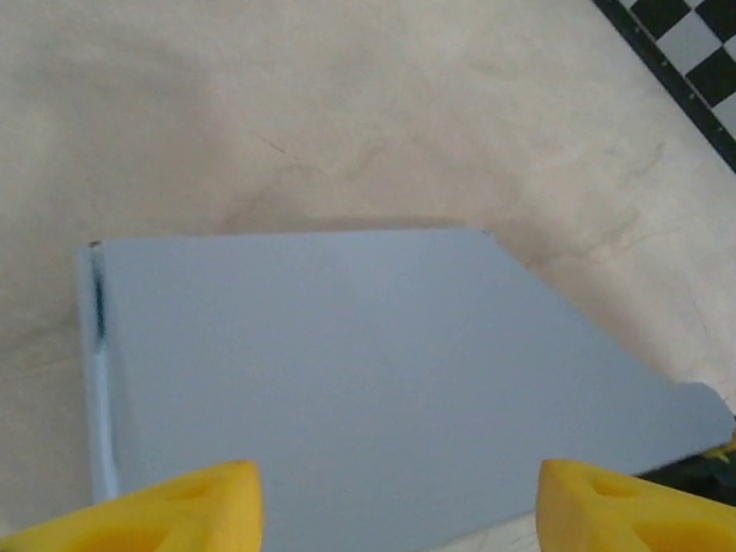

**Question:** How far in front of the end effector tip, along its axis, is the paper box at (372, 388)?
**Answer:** 8.7cm

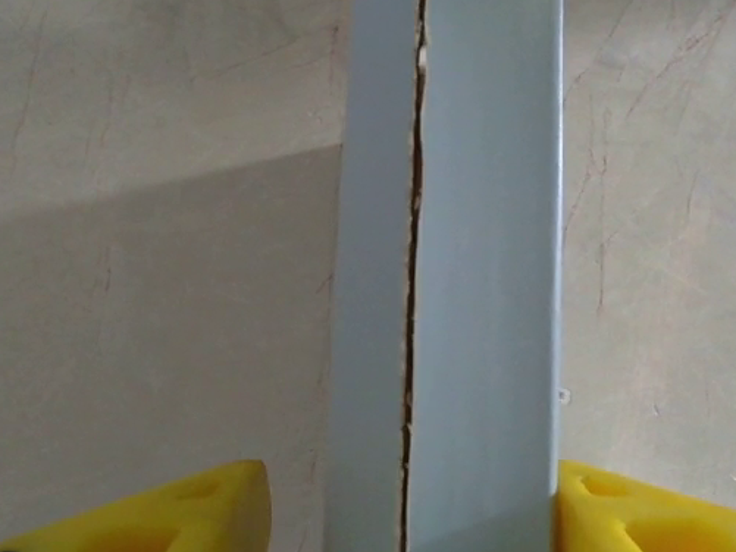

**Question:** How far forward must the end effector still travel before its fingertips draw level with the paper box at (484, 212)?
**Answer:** 0.7cm

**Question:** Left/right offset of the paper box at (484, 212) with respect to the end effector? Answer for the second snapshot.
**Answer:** right 1.2cm

